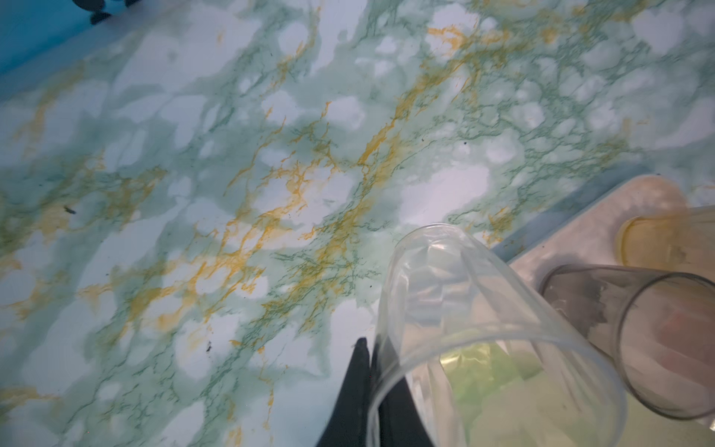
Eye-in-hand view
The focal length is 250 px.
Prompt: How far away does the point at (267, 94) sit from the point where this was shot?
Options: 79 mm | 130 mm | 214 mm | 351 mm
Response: 214 mm

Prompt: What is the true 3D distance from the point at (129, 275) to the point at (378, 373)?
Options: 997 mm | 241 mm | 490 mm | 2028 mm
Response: 241 mm

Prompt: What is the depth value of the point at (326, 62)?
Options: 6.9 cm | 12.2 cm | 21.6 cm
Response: 21.6 cm

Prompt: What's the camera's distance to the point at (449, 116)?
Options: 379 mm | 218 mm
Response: 218 mm

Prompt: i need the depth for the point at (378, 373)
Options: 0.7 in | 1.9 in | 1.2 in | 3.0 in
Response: 3.0 in

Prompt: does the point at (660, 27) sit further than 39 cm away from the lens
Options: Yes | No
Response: No

